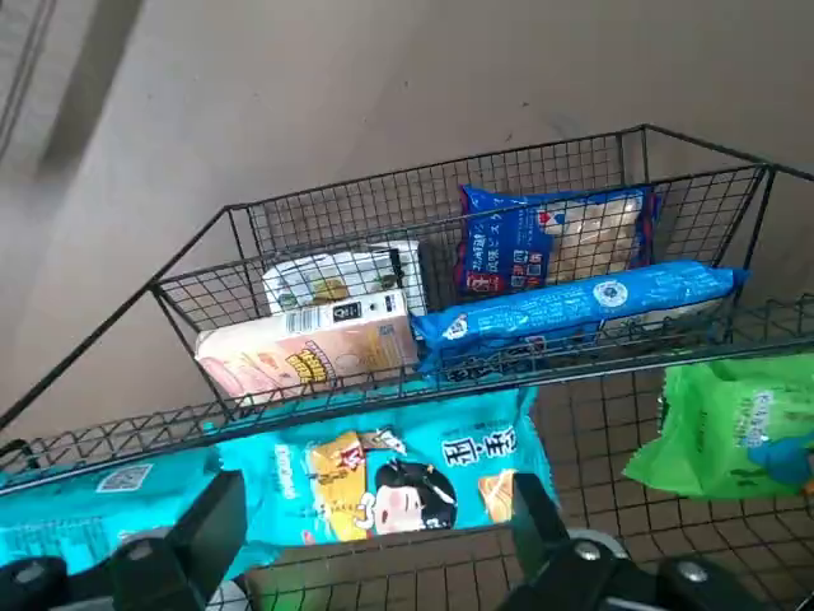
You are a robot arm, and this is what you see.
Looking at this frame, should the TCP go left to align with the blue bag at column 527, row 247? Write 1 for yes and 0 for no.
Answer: 0
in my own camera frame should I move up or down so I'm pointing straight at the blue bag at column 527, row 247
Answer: Up
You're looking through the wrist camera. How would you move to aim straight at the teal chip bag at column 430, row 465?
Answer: Right 1.6 cm / up 0.0 cm
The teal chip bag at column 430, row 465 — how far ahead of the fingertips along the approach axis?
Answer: 1.1 cm
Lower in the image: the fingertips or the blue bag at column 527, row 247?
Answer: The fingertips
